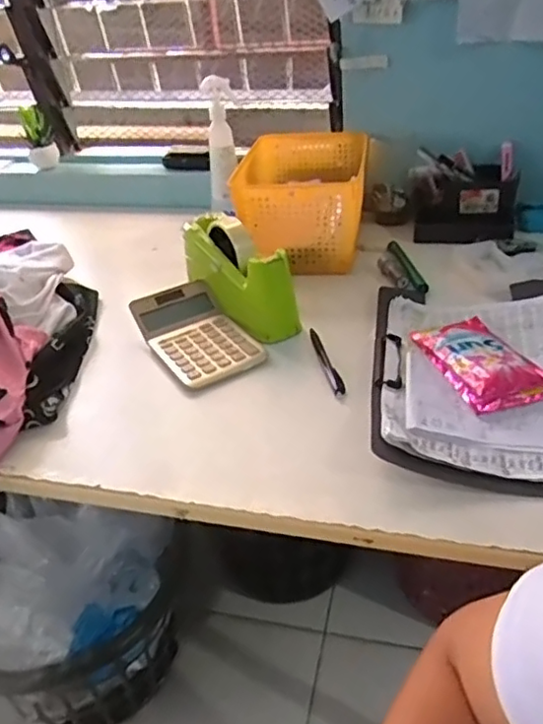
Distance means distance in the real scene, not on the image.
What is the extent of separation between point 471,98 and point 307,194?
411 mm

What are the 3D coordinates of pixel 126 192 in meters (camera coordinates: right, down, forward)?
(-0.288, -0.338, 1.201)

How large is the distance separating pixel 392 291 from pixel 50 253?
1.626 feet

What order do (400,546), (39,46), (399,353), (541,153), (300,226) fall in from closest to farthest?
1. (400,546)
2. (399,353)
3. (300,226)
4. (541,153)
5. (39,46)

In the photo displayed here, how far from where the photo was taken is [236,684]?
110.3 centimetres

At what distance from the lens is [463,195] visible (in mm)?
933

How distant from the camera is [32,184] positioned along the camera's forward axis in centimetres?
123.1

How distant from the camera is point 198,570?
4.024 feet

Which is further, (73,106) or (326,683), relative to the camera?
(73,106)

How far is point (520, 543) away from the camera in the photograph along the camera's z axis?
484mm

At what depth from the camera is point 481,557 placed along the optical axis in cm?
48.7

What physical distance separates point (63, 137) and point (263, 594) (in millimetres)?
997

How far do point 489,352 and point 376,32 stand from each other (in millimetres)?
563

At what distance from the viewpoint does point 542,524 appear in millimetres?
496

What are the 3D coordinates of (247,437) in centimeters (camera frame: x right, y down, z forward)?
(-2.3, 7.5, 61.9)

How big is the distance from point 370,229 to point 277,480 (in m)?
0.557

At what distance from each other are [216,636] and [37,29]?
3.840ft

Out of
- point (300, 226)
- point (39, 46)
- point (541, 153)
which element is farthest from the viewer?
point (39, 46)

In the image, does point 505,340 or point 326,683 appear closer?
point 505,340

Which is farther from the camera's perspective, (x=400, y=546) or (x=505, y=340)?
(x=505, y=340)

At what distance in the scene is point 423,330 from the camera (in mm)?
714

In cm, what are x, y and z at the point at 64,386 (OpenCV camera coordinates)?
(-23.0, 2.7, 68.4)

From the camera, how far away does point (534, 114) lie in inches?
37.98
